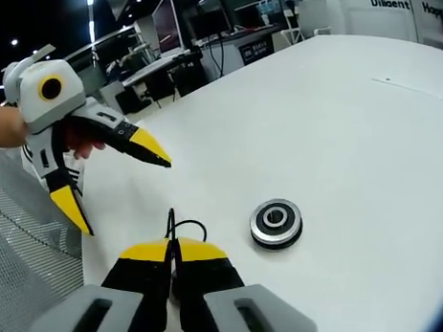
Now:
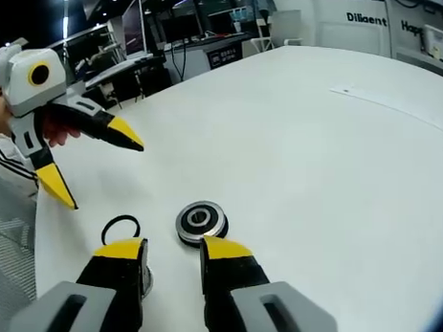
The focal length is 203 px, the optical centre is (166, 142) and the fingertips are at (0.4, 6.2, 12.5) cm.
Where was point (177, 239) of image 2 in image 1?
[250, 240]
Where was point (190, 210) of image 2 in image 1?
[266, 209]
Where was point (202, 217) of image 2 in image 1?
[278, 217]
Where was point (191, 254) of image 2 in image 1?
[264, 256]
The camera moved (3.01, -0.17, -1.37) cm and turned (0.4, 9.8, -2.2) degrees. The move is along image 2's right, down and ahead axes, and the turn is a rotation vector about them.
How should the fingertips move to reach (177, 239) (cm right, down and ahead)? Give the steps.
In image 1: (250, 240)
Lens distortion: too large to triangulate
Depth by eye ≈ 16.7 cm
Right of the camera ≈ 1.0 cm
Down from the camera ≈ 8.7 cm
From the fingertips = (right, down, depth) - fingertips = (1.0, 8.7, 16.7) - (0.4, 6.2, 12.5) = (0.6, 2.5, 4.2) cm
Between the fingers? no
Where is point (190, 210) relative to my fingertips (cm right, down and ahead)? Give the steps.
In image 1: (266, 209)
Lens distortion: too large to triangulate
Depth by eye ≈ 16.9 cm
Right of the camera ≈ 2.2 cm
Down from the camera ≈ 5.9 cm
From the fingertips = (right, down, depth) - fingertips = (2.2, 5.9, 16.9) - (0.4, 6.2, 12.5) = (1.8, -0.3, 4.4) cm
Between the fingers? no
